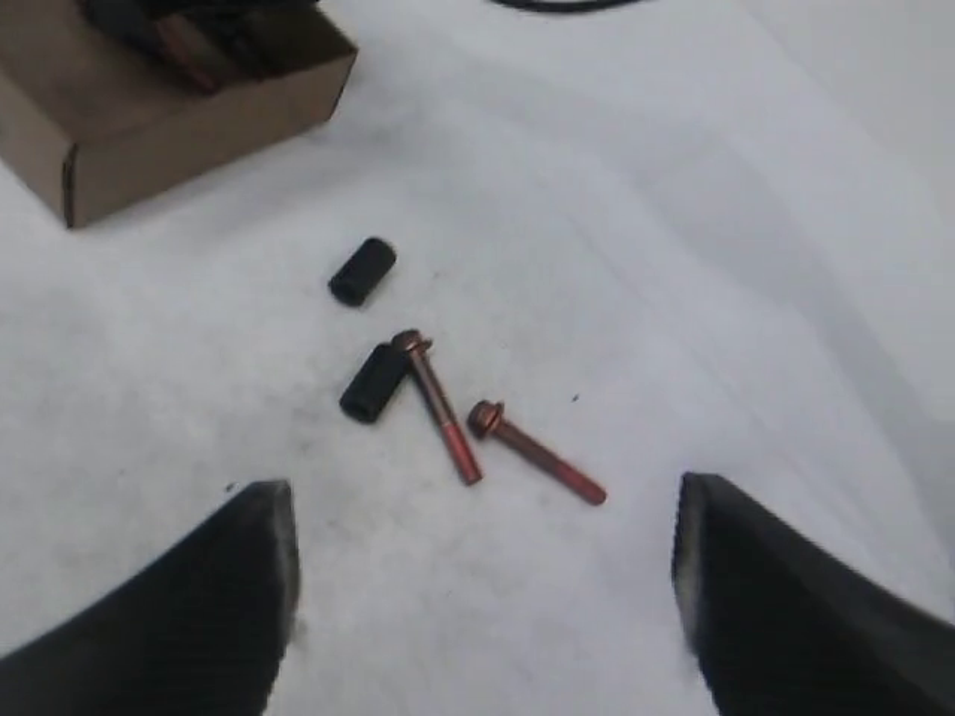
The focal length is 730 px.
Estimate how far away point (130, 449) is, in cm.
25.3
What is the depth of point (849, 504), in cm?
38.7
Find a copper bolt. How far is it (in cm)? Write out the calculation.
Pixel: (485, 418)
Edge pixels: (471, 410), (599, 484)
Size in the image = √((599 - 471)² + (484 - 410)²) = 148 px
Actual size ≈ 6.6 cm
Distance from the camera = focal length × actual size / size in the image = 730 × 6.6 / 148 = 32.6 cm
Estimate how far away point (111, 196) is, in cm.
28.3
